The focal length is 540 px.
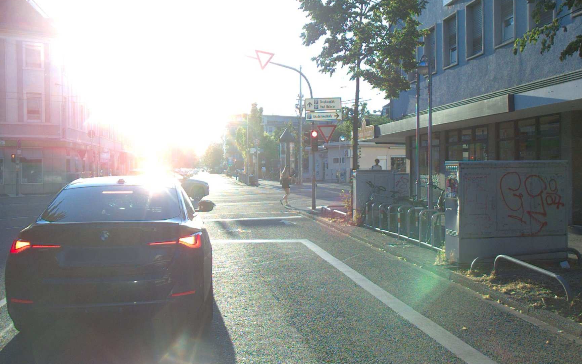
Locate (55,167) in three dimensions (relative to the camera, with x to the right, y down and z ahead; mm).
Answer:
(-17524, -1045, 40551)

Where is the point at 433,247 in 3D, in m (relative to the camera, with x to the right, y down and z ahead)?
(2.78, 1.23, 10.59)

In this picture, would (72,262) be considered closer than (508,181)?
Yes

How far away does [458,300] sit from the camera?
6.74 m

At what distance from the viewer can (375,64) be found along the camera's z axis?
16.3 m

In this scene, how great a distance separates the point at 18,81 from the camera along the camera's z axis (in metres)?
39.1

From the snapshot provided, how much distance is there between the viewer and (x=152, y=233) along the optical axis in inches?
181

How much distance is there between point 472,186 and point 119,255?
611 centimetres

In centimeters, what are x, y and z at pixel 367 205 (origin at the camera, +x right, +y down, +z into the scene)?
(206, 60, 1463)

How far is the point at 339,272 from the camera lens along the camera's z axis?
8502 mm

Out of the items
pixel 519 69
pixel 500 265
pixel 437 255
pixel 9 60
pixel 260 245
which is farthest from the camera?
pixel 9 60

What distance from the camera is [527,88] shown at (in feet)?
49.9

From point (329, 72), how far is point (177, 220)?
11944 millimetres

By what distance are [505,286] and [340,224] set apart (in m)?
8.77

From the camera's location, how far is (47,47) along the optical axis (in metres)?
40.2

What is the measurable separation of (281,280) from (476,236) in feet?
11.1

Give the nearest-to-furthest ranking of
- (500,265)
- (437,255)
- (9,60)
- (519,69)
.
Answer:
(500,265)
(437,255)
(519,69)
(9,60)

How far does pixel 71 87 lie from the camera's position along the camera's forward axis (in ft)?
144

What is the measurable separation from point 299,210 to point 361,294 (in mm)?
14820

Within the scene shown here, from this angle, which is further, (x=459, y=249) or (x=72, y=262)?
(x=459, y=249)

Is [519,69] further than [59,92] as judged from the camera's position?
No

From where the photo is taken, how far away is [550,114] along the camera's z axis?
562 inches

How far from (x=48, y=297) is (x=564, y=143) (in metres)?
13.0
